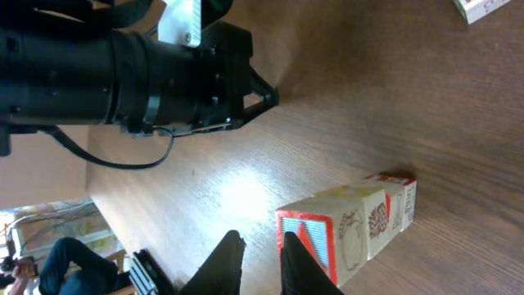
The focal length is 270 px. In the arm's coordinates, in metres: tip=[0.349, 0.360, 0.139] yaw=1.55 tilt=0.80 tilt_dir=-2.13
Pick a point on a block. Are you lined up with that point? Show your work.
Block: pixel (394, 183)
Where the gripper would land, going straight down: (293, 228)
Error right in the image: about 0.014 m
Error up in the image: about 0.008 m
Image right, in the arm's axes = (cos(yaw), sin(yaw)) = (cos(1.55), sin(1.55)) = (0.021, 1.000)
Image up, in the arm's axes = (-sin(yaw), cos(yaw)) = (-1.000, 0.021)
Move = error right * image right + error up * image up = 0.014 * (0.021, 1.000) + 0.008 * (-1.000, 0.021) = (-0.008, 0.014) m
Goal = tip + move = (0.349, 0.360) + (-0.008, 0.014) = (0.341, 0.374) m
Distance to move = sqrt((-0.008)^2 + 0.014^2) = 0.016 m
Lined up (within 0.02 m)? 0.016 < 0.02, so yes
